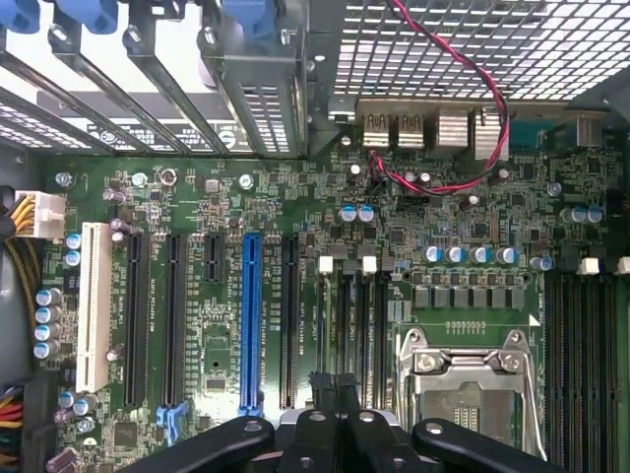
Q: Need depth of point (530, 120) from the camera.
A) 10.0 centimetres
B) 38.9 centimetres
C) 19.7 centimetres
A: C
Q: Need depth of the metal processor socket near (473, 379) from the camera.
A) 10.0 centimetres
B) 20.1 centimetres
C) 40.6 centimetres
D) 4.9 centimetres
A: B
Q: Need depth of point (127, 165) from the camera.
A) 14.9 centimetres
B) 10.5 centimetres
C) 21.2 centimetres
D) 30.1 centimetres
A: C
Q: Need depth of point (140, 315) from the camera.
A) 20.5 centimetres
B) 46.9 centimetres
C) 31.0 centimetres
D) 70.8 centimetres
A: A
Q: Need depth of point (535, 269) from the camera.
A) 21.2 centimetres
B) 45.3 centimetres
A: A
Q: Need depth of point (317, 279) from the camera.
A) 42.2 centimetres
B) 20.9 centimetres
A: B
Q: Let me know the depth of point (70, 417).
A) 43.1 centimetres
B) 90.6 centimetres
C) 9.7 centimetres
D) 20.5 centimetres
A: D
Q: Please compute the straight-line distance between point (140, 315) and the metal processor socket near (473, 379).
A) 17.9 centimetres
B) 12.0 centimetres
C) 26.8 centimetres
D) 8.0 centimetres
A: A
